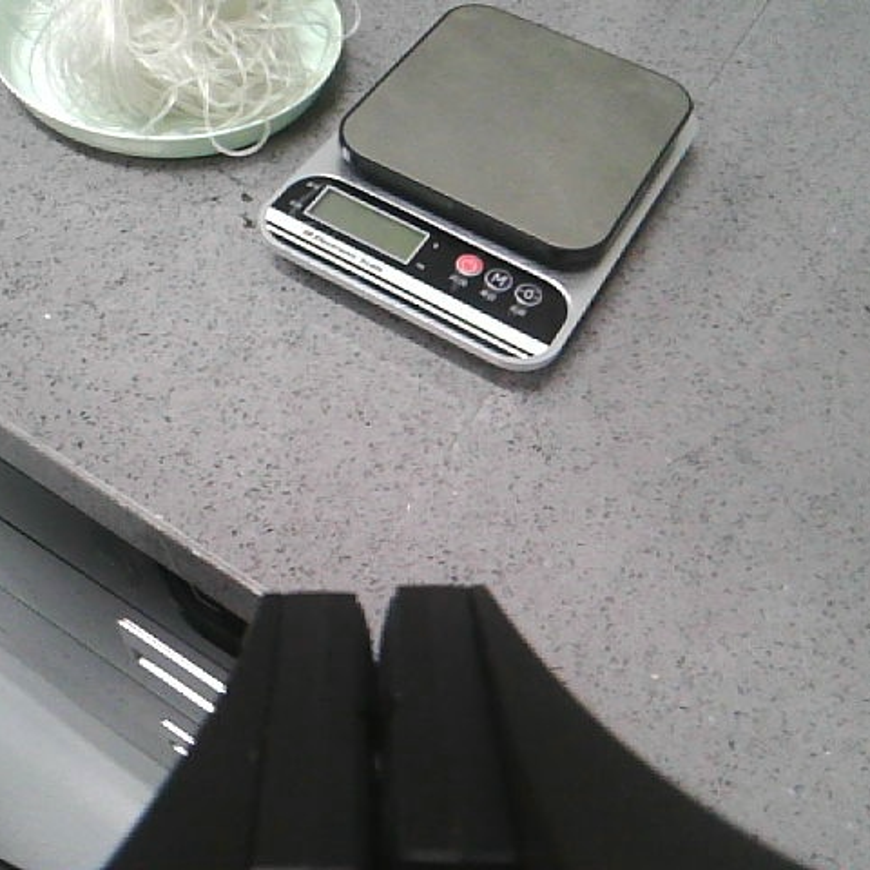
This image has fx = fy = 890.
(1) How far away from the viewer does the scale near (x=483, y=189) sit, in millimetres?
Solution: Close to 401 millimetres.
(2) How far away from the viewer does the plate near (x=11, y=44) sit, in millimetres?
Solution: Close to 465 millimetres.
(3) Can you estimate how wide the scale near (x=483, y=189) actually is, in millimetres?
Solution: I'd estimate 141 millimetres.
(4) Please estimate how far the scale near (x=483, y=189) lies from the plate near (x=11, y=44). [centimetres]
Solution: Approximately 25.9 centimetres.
